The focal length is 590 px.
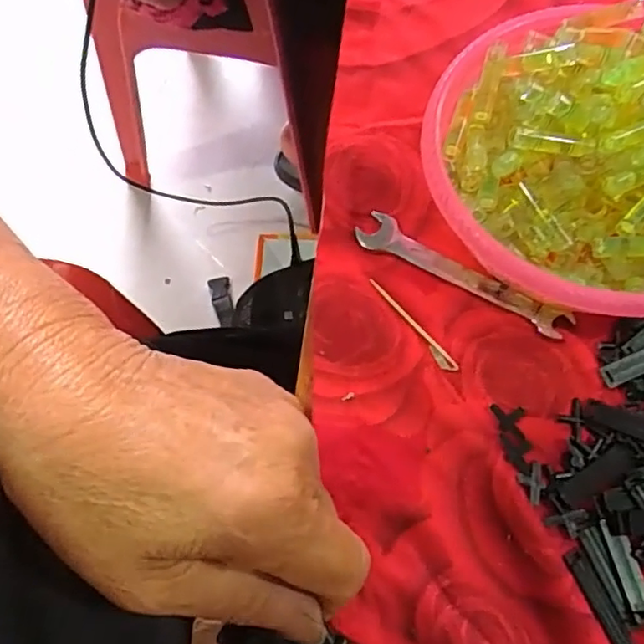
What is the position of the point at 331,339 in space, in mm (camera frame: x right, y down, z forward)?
(5, 9, 296)

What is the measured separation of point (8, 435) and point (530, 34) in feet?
0.999

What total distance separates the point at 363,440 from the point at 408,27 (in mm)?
260

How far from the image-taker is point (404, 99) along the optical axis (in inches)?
13.78

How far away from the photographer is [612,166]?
285 mm

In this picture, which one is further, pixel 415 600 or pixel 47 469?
pixel 415 600

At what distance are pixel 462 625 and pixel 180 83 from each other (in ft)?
2.778

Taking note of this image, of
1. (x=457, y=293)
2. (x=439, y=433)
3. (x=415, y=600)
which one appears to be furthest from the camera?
(x=457, y=293)

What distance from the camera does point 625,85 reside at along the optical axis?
0.917ft

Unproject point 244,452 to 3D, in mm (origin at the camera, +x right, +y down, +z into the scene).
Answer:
(-22, 37, 170)

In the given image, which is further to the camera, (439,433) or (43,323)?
(439,433)

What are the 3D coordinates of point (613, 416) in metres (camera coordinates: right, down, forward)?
(0.137, 0.045, 0.278)

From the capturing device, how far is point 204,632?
268mm

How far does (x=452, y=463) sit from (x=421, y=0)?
0.289 m

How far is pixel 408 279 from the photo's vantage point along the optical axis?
0.308 meters

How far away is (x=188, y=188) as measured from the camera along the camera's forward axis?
0.919 meters

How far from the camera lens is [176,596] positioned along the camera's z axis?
0.174m

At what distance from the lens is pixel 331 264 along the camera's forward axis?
1.008 ft

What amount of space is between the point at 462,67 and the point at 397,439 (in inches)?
7.48

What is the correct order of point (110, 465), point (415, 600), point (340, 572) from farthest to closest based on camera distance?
1. point (415, 600)
2. point (340, 572)
3. point (110, 465)

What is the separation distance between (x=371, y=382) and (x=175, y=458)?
0.140 m

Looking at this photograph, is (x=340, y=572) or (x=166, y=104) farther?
(x=166, y=104)

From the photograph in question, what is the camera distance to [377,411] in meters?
0.285
